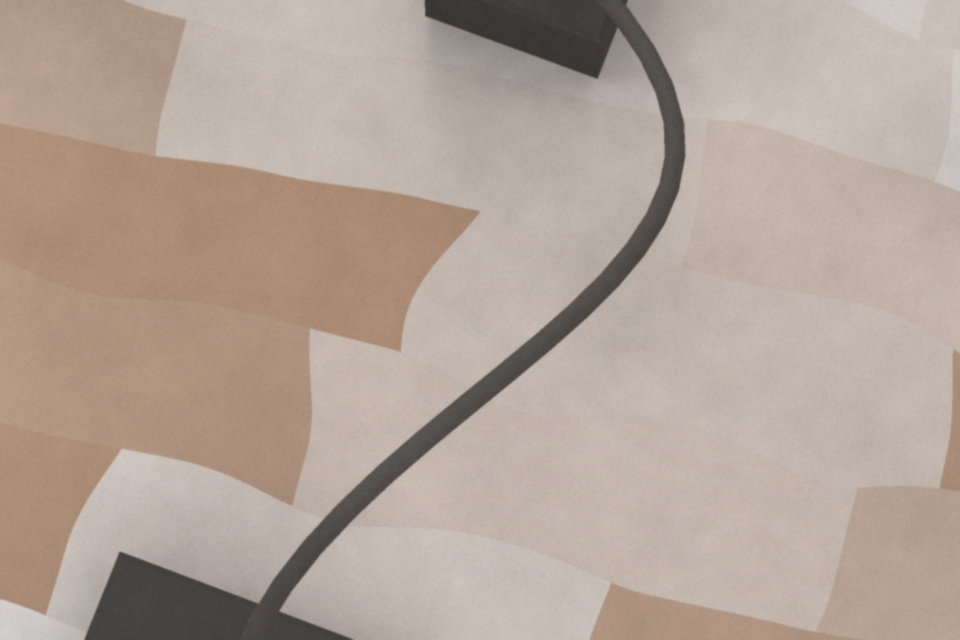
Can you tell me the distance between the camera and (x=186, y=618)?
3.744 feet

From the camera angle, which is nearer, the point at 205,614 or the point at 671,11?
the point at 205,614

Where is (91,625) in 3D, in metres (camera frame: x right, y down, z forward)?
(-0.114, 0.090, 1.142)

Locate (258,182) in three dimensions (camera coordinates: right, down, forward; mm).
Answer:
(-68, -43, 1205)

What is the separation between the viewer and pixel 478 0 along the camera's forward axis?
3.863ft

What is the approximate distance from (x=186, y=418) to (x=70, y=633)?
0.074m

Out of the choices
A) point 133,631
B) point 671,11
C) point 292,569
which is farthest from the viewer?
point 671,11

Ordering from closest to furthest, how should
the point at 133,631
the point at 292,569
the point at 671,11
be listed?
the point at 292,569 → the point at 133,631 → the point at 671,11

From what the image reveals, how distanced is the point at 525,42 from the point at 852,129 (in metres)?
0.105

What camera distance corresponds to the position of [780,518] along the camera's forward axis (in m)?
1.182

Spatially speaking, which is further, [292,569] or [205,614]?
[205,614]

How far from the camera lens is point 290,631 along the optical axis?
3.741ft

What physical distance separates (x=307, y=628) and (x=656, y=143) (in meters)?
0.191

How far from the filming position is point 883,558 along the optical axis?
118.0 cm

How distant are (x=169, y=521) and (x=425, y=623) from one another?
3.30 inches

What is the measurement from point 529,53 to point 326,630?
19.7cm

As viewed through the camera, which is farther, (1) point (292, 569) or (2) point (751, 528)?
(2) point (751, 528)

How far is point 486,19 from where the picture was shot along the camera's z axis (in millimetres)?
1193

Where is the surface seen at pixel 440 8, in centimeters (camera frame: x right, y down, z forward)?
(-1.2, -9.6, 120.0)

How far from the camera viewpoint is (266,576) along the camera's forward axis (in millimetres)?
1178

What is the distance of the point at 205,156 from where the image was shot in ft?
3.958

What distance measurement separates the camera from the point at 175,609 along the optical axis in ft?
3.745

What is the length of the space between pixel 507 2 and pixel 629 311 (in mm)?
103
